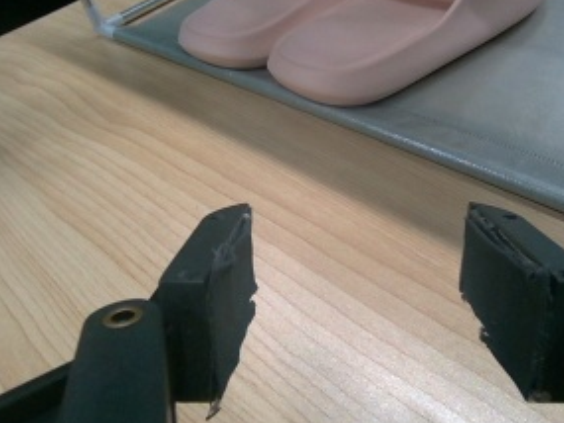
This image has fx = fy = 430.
Prompt: Tell me the distance from the viewpoint to the surface at (82, 271). Measure in meters. Digits only.
Response: 0.225

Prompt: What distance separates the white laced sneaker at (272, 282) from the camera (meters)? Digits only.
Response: not in frame

Prompt: Which of the two, the surface at (293, 212) or the surface at (481, 255), is further from the camera?
Response: surface at (293, 212)

